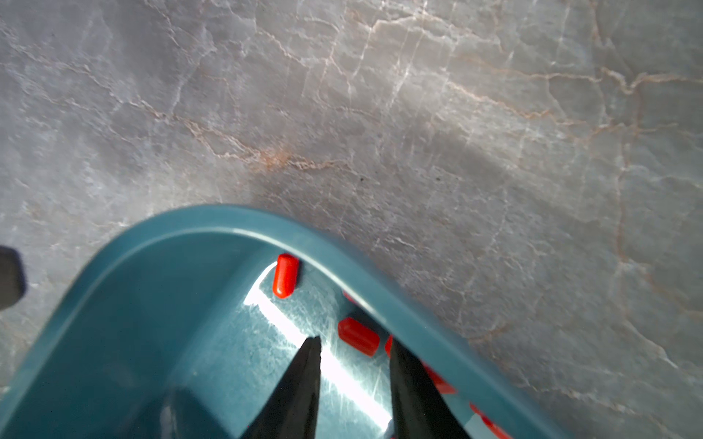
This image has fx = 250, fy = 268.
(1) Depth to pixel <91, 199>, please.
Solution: 13.8 cm
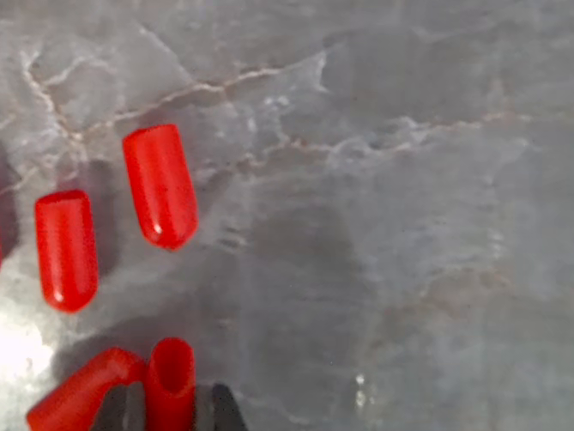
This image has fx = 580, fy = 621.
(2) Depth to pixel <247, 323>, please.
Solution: 10.5 cm
